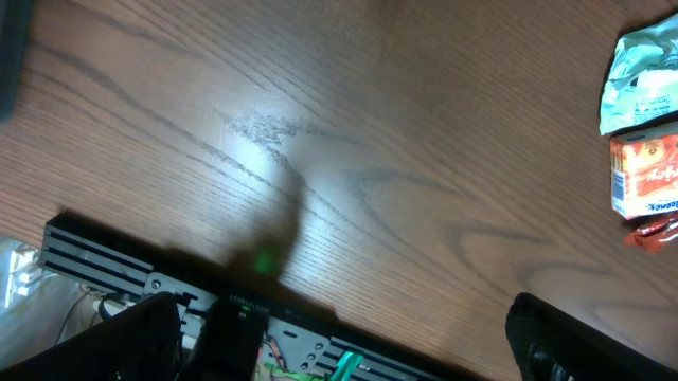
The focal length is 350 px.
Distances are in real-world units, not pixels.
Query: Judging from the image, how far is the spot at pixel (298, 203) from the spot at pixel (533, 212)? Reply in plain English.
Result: About 22.5 cm apart.
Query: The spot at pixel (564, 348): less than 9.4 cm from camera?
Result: Yes.
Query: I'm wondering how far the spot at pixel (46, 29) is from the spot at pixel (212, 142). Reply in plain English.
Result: About 14.7 cm apart.
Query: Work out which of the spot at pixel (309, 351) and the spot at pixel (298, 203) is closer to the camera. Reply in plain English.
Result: That's the spot at pixel (298, 203).
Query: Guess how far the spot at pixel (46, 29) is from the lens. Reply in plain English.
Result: I'd say 26.5 cm.
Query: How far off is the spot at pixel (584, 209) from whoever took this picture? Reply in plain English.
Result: Approximately 32.4 cm.
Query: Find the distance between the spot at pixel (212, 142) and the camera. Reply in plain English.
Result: Its depth is about 30.3 cm.
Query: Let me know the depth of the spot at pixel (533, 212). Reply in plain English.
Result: I'd say 32.7 cm.
